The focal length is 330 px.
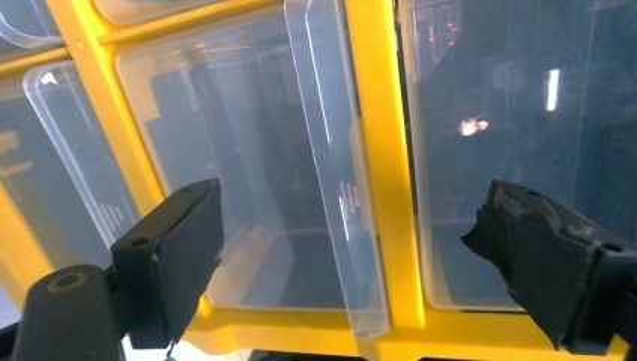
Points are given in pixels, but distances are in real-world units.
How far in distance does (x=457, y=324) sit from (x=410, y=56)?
9.8 centimetres

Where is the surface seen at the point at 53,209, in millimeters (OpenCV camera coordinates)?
(-125, 14, 153)

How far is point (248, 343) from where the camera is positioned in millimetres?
146

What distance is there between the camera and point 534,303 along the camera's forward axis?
7.2 centimetres

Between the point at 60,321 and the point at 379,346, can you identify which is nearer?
the point at 60,321

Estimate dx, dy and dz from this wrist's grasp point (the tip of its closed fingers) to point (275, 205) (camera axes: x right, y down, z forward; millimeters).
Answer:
(-24, 3, 8)

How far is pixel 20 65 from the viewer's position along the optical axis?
11.8 cm

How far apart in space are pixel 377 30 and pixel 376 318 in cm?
9.5

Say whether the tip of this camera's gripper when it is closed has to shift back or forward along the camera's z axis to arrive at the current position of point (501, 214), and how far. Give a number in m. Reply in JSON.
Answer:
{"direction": "back", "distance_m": 0.030}

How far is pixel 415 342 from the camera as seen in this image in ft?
0.39

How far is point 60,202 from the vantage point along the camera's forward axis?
0.15 meters

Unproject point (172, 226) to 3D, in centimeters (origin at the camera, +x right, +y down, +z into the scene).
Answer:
(-3.2, 1.0, 7.1)

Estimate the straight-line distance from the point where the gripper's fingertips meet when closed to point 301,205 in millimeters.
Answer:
16

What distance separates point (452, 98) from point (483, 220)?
0.04 m

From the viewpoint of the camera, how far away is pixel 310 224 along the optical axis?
12.0cm

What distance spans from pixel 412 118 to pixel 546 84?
0.137ft

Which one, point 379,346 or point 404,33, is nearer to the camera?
point 404,33

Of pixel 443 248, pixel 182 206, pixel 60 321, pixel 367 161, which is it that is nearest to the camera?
pixel 60 321

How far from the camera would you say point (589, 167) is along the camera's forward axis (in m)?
0.11

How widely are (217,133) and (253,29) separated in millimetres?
37

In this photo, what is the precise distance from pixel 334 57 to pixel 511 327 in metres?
0.11

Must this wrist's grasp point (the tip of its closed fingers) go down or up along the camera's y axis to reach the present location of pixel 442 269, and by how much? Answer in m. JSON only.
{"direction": "down", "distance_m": 0.028}

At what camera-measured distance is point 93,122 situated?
118mm

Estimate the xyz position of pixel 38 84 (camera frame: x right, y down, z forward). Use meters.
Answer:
(-0.096, -0.033, 0.111)

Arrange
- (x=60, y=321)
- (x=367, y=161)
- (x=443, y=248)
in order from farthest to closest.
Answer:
1. (x=443, y=248)
2. (x=367, y=161)
3. (x=60, y=321)

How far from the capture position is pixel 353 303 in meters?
0.11

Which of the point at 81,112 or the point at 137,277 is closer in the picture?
the point at 137,277
